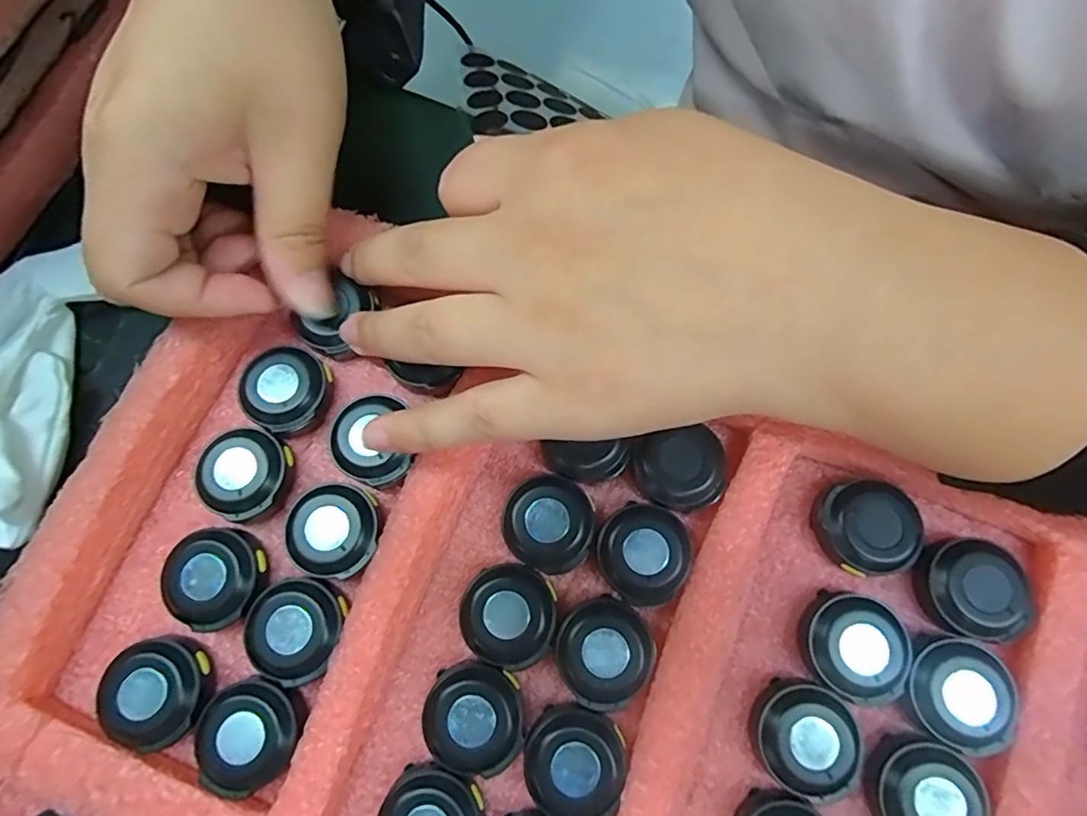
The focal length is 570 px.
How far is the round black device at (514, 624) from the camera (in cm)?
17.8
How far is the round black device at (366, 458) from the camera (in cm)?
19.3
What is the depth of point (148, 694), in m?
0.167
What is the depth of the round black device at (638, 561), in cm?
18.4
